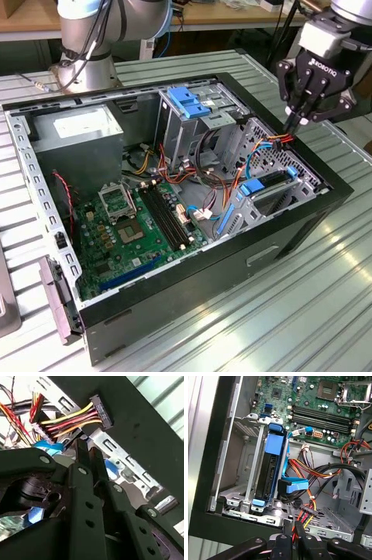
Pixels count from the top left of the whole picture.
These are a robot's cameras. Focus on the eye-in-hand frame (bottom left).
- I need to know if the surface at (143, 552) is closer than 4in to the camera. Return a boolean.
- true
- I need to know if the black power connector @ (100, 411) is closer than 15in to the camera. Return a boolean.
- true
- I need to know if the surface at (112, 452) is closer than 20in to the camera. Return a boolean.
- true
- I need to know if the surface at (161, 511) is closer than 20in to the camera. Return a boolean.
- true
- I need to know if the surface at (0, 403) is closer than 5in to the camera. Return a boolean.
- false
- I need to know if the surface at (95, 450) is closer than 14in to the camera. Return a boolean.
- true
